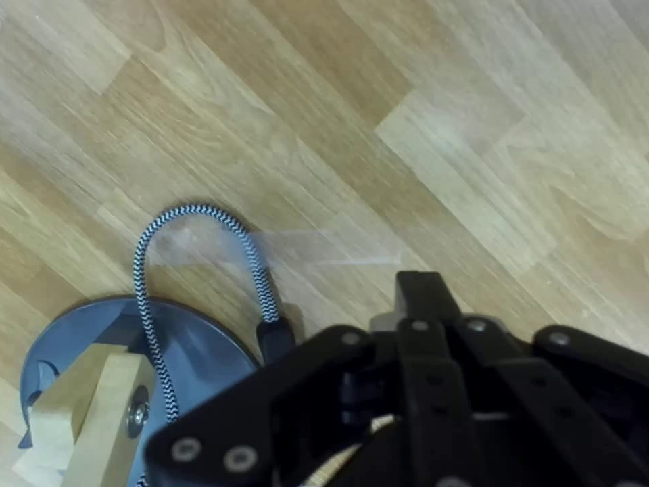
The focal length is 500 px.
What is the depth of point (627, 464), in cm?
7.3
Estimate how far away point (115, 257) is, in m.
0.258
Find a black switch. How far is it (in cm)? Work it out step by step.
Position in the image: (275, 337)
Opposite edges: (257, 344), (295, 334)
Size in pixels = sqrt((295 - 257)**2 + (344 - 334)**2) = 39 px
Real size ~ 2.0 cm
Depth = focal length * real size / size in pixels = 500 * 2.0 / 39 = 25.6 cm
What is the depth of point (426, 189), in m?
0.240
